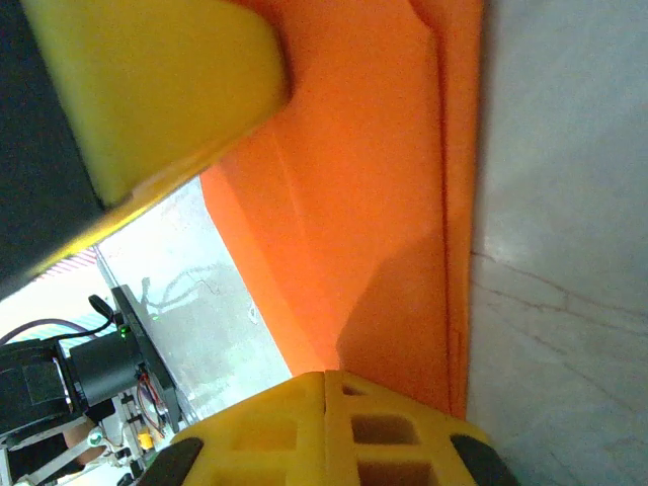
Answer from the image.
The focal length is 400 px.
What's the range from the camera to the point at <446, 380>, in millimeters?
66

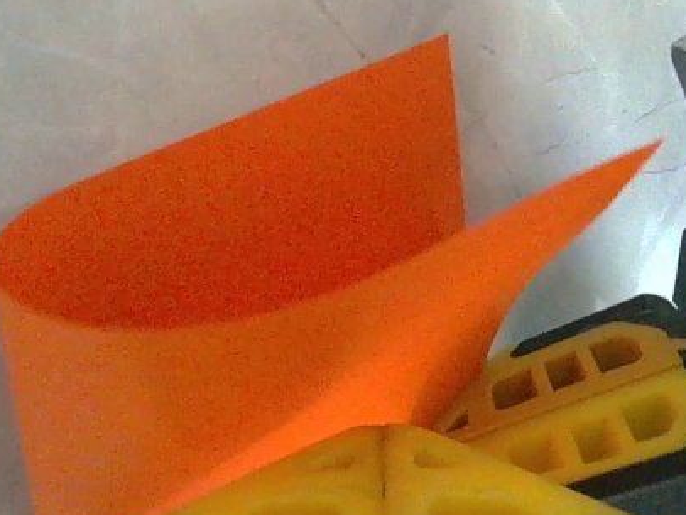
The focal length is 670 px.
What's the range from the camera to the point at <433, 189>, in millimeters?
128

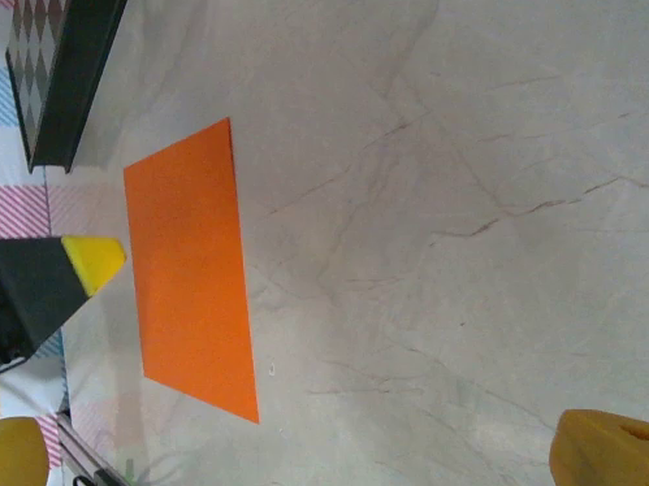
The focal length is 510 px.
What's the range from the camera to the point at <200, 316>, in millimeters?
358

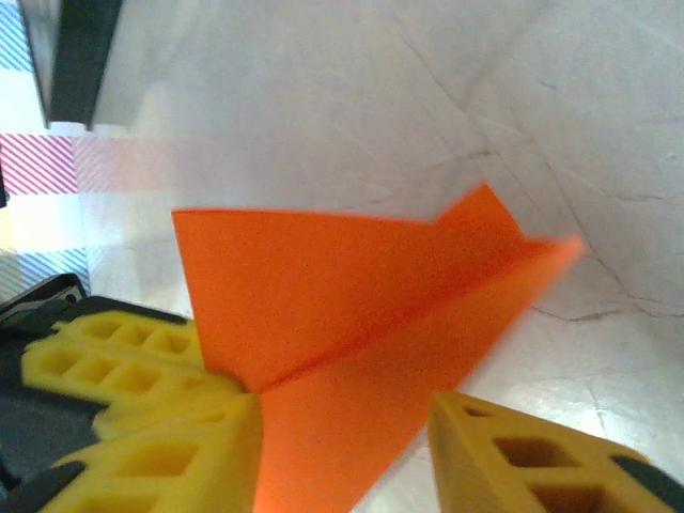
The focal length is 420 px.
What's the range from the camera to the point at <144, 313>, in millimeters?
147

